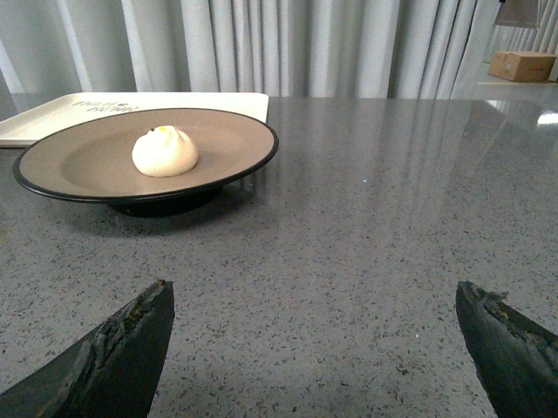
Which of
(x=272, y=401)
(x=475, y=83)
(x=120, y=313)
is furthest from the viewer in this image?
(x=475, y=83)

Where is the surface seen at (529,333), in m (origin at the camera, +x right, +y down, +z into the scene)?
(0.055, 0.027, 0.076)

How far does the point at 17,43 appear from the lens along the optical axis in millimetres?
684

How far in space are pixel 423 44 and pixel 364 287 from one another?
58.9cm

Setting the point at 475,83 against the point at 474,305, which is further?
the point at 475,83

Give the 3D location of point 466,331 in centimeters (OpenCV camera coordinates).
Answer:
(5.2, 3.3, 9.5)

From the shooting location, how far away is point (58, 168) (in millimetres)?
298

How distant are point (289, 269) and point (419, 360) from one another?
0.097 meters

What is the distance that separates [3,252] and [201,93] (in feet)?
1.619

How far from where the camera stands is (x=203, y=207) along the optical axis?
0.310 meters

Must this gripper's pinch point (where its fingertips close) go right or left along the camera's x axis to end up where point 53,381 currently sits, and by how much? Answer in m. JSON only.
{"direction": "left", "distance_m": 0.048}

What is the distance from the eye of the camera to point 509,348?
0.079m

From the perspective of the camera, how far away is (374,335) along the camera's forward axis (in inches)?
7.51

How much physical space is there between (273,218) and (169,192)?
93 mm

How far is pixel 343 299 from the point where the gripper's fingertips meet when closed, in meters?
0.123

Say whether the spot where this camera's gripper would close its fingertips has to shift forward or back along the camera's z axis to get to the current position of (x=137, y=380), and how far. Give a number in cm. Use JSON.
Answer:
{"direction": "back", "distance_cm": 2.1}

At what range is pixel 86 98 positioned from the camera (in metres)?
0.647

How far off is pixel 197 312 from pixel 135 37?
2.089ft

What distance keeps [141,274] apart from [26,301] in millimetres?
67

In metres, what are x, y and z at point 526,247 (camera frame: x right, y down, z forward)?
(0.191, 0.027, 0.265)

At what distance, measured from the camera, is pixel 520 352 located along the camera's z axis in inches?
3.00

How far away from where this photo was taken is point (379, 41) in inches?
25.29

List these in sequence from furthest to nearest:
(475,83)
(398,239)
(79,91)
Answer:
(79,91) > (475,83) > (398,239)

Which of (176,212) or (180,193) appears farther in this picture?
(176,212)

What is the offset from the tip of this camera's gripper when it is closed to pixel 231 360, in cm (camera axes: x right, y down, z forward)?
(-3.2, 5.2, 7.6)

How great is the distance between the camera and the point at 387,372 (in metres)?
0.171

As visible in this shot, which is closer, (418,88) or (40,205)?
(40,205)
